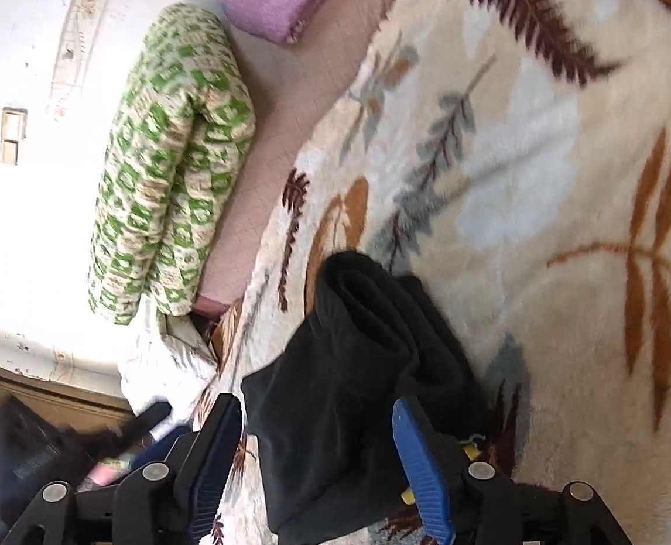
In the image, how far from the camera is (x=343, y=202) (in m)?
0.371

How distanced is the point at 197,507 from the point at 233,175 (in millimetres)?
503

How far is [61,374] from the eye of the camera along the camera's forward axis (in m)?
1.169

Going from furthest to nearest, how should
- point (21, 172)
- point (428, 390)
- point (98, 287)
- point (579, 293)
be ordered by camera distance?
point (21, 172)
point (98, 287)
point (428, 390)
point (579, 293)

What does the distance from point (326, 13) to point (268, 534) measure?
2.113ft

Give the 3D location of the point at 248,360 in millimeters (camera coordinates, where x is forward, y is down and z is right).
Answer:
(523, 133, -131)

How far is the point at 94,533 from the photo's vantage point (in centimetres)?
5.3

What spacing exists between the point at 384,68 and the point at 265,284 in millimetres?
356

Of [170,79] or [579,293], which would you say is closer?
[579,293]

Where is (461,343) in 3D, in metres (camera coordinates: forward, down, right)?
(0.183, 0.037, 0.068)

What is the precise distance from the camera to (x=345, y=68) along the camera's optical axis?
44.8 cm

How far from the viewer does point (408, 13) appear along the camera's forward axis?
34.1cm

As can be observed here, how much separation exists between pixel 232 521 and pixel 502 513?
1.579 feet

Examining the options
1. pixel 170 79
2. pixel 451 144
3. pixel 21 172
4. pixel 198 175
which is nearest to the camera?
pixel 451 144

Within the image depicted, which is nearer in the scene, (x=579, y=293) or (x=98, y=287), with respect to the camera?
(x=579, y=293)

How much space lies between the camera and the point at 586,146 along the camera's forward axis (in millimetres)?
134

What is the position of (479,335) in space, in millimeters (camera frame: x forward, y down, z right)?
(173, 31, 74)

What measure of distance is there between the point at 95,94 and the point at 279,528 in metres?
0.904

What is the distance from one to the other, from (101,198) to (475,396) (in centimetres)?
54.0

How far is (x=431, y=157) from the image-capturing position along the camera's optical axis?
24.8cm

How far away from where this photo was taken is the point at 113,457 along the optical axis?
0.185 m

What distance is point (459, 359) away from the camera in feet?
0.566

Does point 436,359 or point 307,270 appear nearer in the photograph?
point 436,359
